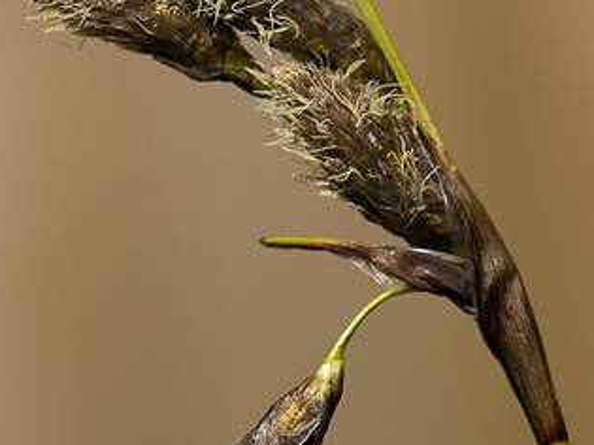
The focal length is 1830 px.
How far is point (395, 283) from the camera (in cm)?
9.8
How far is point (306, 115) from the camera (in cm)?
9.4
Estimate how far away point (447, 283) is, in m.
0.096
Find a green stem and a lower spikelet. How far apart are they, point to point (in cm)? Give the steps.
Green stem: pixel (361, 319), depth ≈ 9.9 cm
Lower spikelet: pixel (363, 148), depth ≈ 9.3 cm
Gap across the image ≈ 0.9 cm
Depth gap = 9.9 − 9.3 = 0.6 cm
Total distance = √(gap across the image² + depth gap²) = √(0.9² + 0.6²) = 1.1 cm
